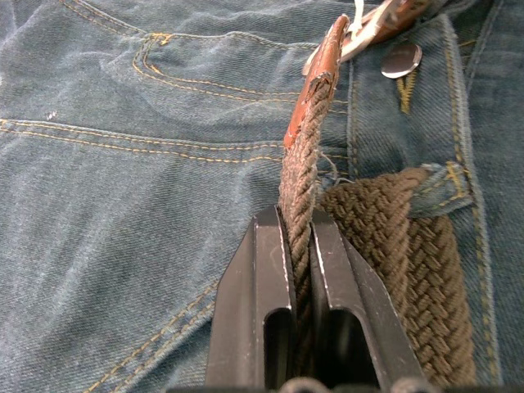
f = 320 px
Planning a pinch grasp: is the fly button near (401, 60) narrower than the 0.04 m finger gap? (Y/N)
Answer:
Y
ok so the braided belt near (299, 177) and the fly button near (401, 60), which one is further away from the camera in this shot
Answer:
the fly button
